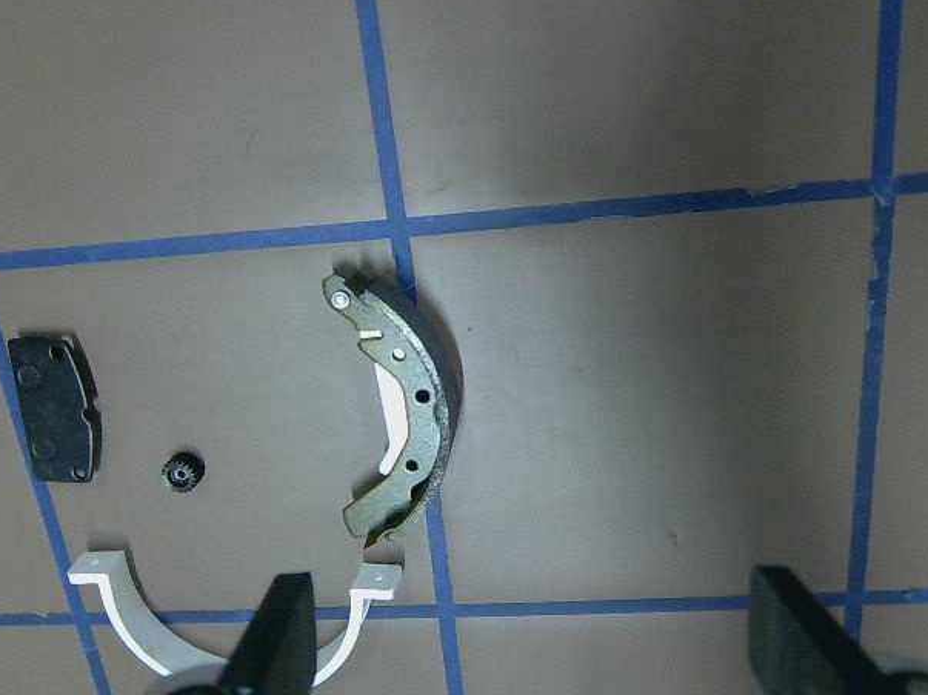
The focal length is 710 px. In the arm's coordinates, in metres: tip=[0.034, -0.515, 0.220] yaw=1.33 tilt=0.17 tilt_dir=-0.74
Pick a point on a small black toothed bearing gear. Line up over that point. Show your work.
Small black toothed bearing gear: at (182, 472)
Going straight down, the gripper lands at: (532, 325)
Offset right in the image ≈ -0.204 m
Offset up in the image ≈ -0.089 m
Image right, in the arm's axes = (cos(yaw), sin(yaw)) = (cos(1.33), sin(1.33)) = (0.238, 0.971)
Image up, in the arm's axes = (-sin(yaw), cos(yaw)) = (-0.971, 0.238)
Move = offset right × image right + offset up × image up = -0.204 × (0.238, 0.971) + (-0.089) × (-0.971, 0.238) = (0.038, -0.219) m
New position = tip + move = (0.034, -0.515) + (0.038, -0.219) = (0.072, -0.734) m
Length of the move = √(0.038² + (-0.219)²) = 0.222 m
Lined up before moving (within 0.02 m)? 0.222 ≥ 0.02, so no
